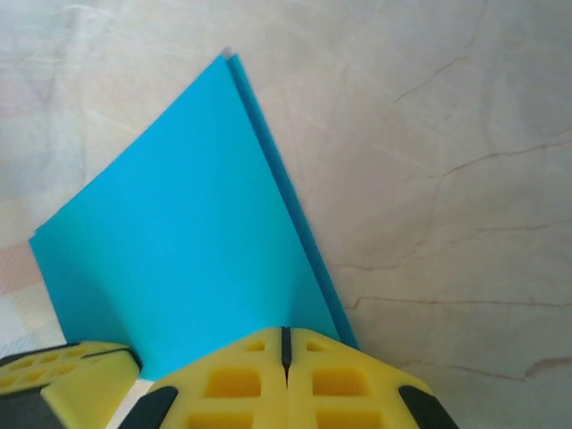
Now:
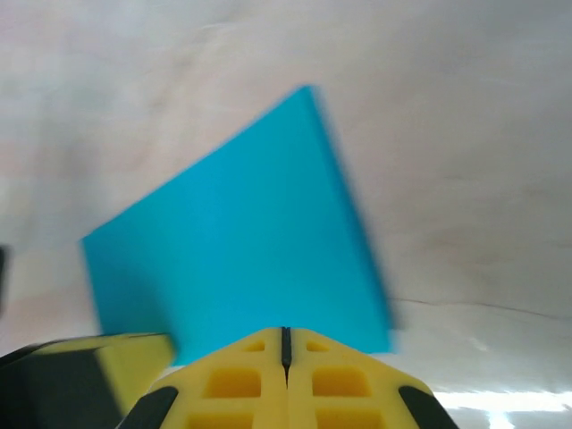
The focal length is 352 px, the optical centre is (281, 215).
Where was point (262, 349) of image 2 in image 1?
on the gripper
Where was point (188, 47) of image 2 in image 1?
[57, 32]
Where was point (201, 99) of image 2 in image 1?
[84, 103]
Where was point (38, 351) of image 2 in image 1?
out of view
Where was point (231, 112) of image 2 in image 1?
[116, 126]
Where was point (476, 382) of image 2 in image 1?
out of view
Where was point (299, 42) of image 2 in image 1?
[171, 50]
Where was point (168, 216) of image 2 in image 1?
[82, 228]
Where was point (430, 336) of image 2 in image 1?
hidden
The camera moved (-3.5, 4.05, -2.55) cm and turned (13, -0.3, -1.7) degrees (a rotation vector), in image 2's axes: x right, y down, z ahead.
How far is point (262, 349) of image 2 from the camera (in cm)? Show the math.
In image 1: it moves with the camera, so can't triangulate
Depth by eye ≈ 8.1 cm
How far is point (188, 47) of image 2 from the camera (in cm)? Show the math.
In image 1: (57, 32)
Lens distortion: small
With the camera's turn undone = (57, 32) rotated by (-13, 0.3, 1.7) degrees = (82, 119)
Disparity in x = 82 − 188 = -106 px
Pixels from centre = 82 − 281 = -199 px
Depth = (focal length × move right − pixels from centre × move ahead) / disparity = (352 × (-3.5) − (-199) × (-2.55)) / (-106) = (-1232 − 507.45) / (-106) = -1739.45 / (-106) = 16.4 cm
